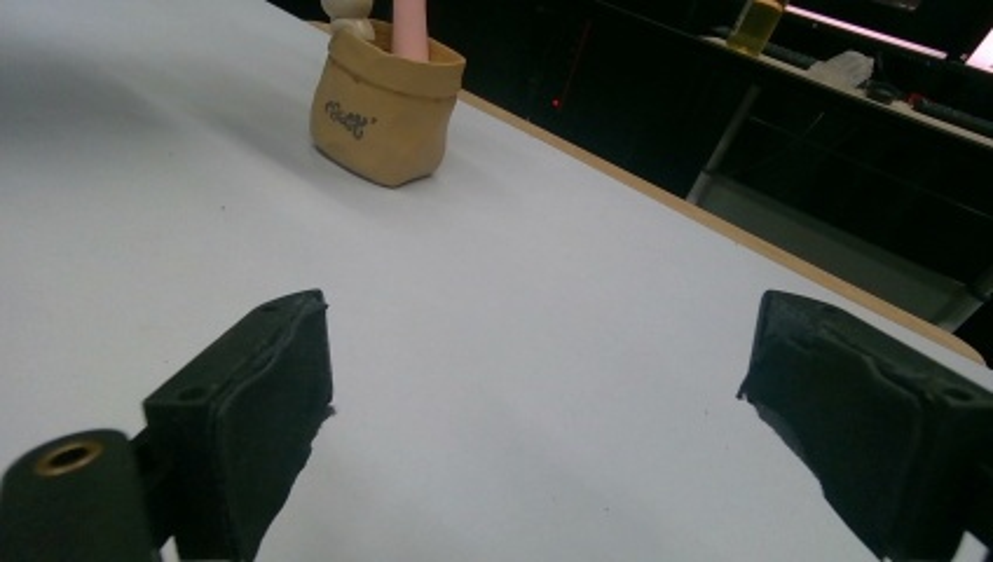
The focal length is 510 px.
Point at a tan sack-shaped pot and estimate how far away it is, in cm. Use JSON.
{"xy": [385, 97], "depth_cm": 27.8}
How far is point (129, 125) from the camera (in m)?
0.284
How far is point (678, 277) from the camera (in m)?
0.321
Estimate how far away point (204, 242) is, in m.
0.222
